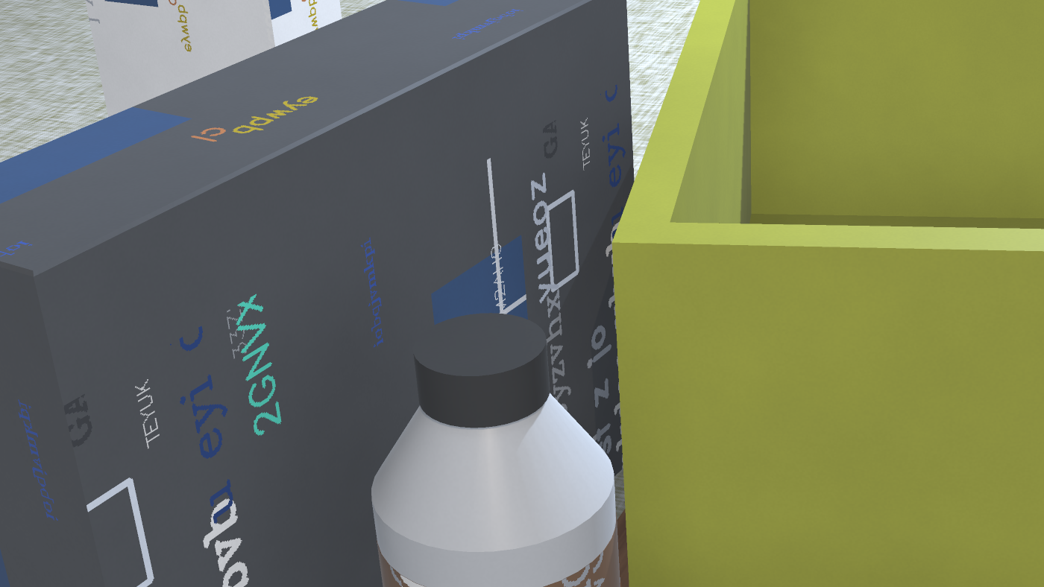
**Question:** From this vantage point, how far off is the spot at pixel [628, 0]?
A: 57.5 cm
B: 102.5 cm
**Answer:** B: 102.5 cm

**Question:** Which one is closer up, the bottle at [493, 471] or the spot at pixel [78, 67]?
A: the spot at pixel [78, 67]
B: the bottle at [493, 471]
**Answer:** B: the bottle at [493, 471]

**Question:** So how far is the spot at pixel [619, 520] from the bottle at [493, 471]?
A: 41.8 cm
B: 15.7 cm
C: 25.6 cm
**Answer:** B: 15.7 cm

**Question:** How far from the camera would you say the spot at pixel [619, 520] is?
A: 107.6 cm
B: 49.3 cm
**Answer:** B: 49.3 cm

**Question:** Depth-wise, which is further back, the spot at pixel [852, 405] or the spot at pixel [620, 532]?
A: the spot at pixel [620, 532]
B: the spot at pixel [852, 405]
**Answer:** A: the spot at pixel [620, 532]

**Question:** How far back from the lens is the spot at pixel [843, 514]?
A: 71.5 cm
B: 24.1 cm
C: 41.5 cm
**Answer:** C: 41.5 cm

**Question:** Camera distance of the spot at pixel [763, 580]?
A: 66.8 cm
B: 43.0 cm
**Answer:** B: 43.0 cm

